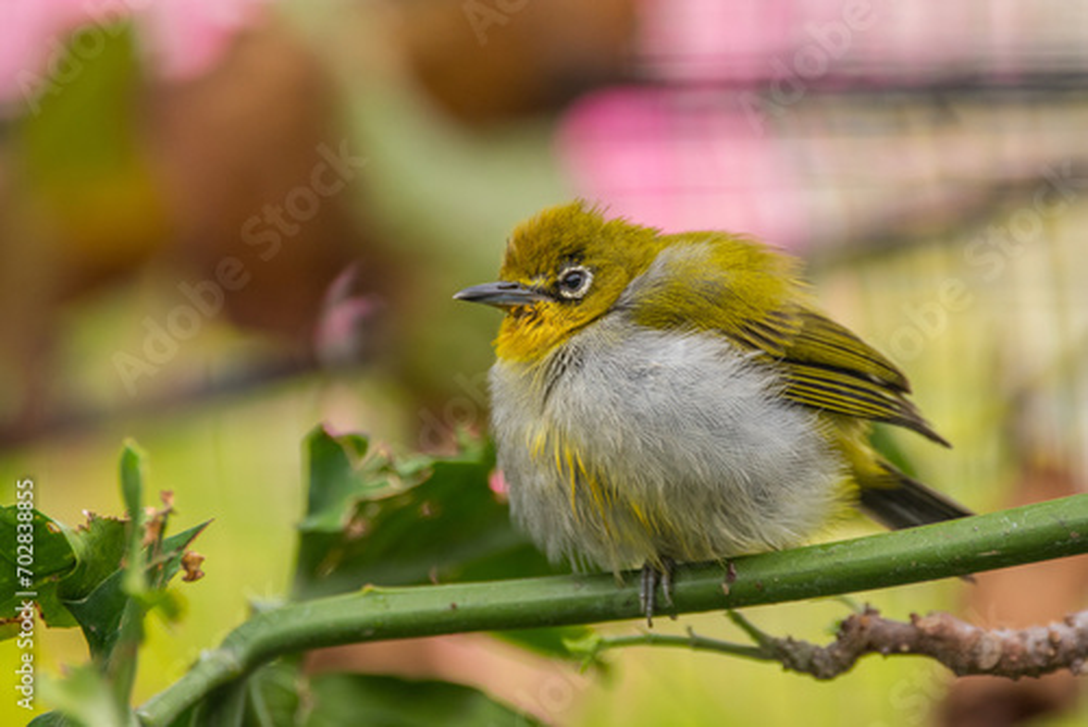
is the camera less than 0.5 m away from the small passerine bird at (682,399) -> yes
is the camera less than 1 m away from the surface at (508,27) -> yes
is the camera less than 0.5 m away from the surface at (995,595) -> yes
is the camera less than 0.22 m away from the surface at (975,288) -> no
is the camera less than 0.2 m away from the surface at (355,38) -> no
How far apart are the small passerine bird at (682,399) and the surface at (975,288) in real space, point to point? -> 16.9 cm
